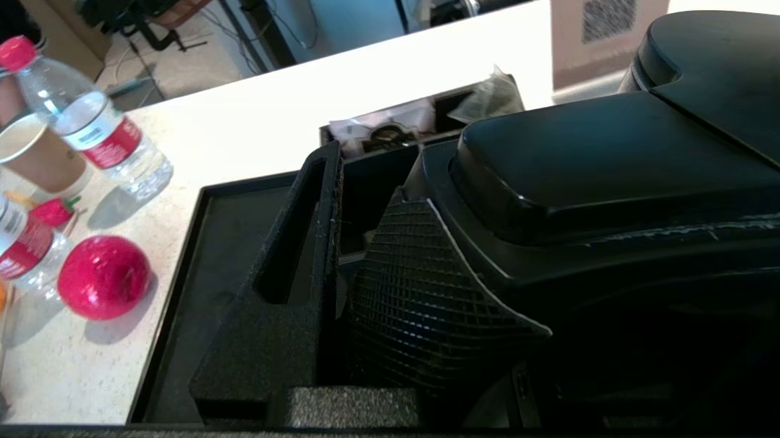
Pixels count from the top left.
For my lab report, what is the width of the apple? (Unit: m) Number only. 0.078
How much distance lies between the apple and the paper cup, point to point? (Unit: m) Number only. 0.244
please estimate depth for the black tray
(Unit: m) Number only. 0.468
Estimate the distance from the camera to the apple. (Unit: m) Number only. 0.426
